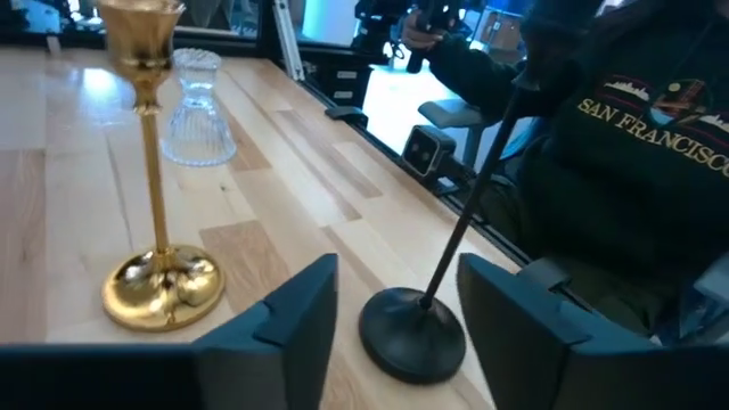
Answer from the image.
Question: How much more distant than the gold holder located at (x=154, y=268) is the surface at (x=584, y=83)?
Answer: around 39.7 cm

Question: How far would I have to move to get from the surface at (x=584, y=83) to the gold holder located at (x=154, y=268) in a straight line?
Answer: around 67.8 cm

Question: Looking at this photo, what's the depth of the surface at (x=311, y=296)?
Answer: around 7.6 cm

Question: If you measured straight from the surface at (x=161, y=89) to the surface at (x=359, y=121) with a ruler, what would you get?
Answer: around 26.6 cm

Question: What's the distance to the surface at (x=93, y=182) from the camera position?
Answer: around 30.0 cm

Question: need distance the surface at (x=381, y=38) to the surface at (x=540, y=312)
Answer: around 83.2 cm

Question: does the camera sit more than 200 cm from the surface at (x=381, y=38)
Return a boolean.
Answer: false

